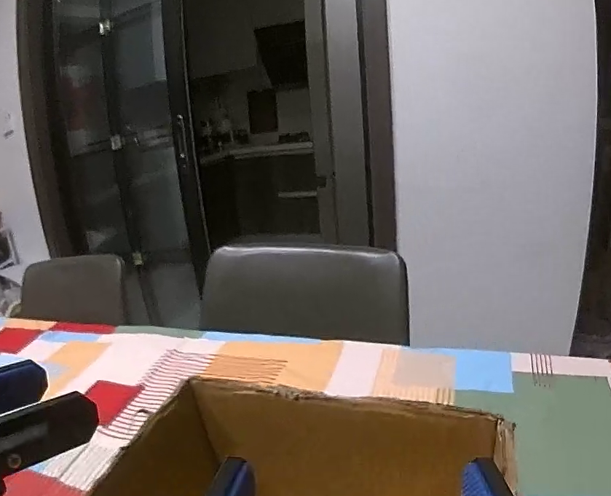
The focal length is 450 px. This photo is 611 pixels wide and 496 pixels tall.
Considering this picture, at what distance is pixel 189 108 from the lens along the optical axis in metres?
1.565

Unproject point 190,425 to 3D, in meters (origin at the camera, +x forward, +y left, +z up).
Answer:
(0.315, 0.091, -0.131)

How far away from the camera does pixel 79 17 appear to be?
5.220ft

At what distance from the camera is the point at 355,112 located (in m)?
1.408

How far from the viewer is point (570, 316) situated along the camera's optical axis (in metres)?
1.255

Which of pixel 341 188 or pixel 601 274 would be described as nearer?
pixel 341 188

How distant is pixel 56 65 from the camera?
1.680 meters

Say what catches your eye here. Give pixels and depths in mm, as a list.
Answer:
- cardboard box [352, 425]: 280 mm

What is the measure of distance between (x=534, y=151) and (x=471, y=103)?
0.224 meters

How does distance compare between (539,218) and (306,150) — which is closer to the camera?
(539,218)

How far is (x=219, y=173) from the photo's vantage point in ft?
11.698

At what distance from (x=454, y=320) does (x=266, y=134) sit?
9.529 feet

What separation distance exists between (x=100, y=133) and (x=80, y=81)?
0.270 meters

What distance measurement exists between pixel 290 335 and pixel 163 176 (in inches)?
47.32

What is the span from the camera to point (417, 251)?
1.366 metres

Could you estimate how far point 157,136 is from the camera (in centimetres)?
165.9

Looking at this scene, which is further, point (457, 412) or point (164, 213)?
point (164, 213)

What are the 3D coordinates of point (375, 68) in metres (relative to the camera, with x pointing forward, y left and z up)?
(1.232, -0.186, 0.533)
